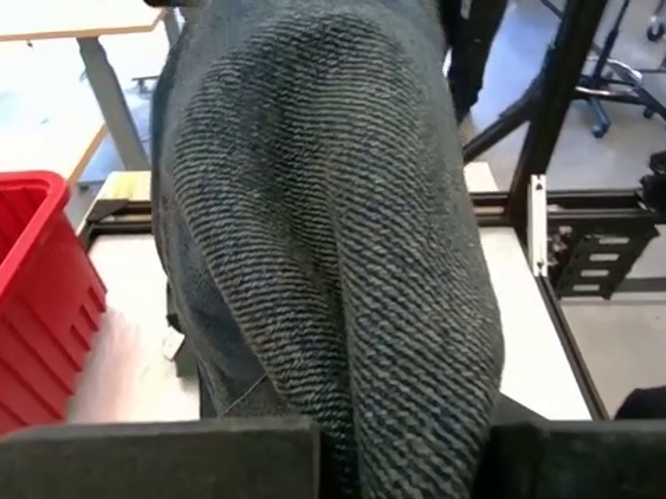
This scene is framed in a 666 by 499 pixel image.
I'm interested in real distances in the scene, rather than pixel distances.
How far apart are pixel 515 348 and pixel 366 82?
0.616 m

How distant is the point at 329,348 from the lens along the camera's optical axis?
0.072 m

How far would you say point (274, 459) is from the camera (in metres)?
0.035

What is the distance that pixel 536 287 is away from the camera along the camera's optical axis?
27.17 inches

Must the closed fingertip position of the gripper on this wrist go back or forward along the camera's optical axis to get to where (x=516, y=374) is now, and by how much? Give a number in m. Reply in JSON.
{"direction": "forward", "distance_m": 0.483}

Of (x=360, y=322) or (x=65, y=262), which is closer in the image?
(x=360, y=322)

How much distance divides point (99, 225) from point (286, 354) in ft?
2.225

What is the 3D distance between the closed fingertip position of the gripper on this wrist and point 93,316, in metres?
0.527

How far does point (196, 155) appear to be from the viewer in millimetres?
77

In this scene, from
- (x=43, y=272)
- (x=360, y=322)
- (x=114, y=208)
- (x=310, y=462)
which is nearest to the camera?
(x=310, y=462)

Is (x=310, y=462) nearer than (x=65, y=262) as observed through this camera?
Yes

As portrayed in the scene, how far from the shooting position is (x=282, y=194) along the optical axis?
7.8 centimetres

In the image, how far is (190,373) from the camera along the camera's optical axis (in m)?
0.536

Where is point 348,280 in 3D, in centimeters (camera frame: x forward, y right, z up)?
(7.1, 0.2, -0.5)

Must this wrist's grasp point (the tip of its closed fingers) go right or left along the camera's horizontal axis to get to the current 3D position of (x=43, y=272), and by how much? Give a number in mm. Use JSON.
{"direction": "left", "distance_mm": 286}

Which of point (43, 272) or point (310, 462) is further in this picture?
point (43, 272)

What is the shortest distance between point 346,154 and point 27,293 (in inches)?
17.00

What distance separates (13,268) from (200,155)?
38.1 centimetres

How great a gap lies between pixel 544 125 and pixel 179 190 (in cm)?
62.4

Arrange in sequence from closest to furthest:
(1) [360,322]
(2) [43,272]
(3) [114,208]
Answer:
(1) [360,322] → (2) [43,272] → (3) [114,208]

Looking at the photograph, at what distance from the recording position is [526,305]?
668 mm

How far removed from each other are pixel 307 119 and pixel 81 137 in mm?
845

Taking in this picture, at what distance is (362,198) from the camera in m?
0.071

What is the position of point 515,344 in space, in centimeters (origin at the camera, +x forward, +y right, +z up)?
(62.2, 24.8, -13.0)

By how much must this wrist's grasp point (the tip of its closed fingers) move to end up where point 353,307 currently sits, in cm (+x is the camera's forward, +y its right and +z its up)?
(-4.1, -0.1, 1.1)

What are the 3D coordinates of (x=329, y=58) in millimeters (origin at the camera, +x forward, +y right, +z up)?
(73, -1, 31)

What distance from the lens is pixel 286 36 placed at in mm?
73
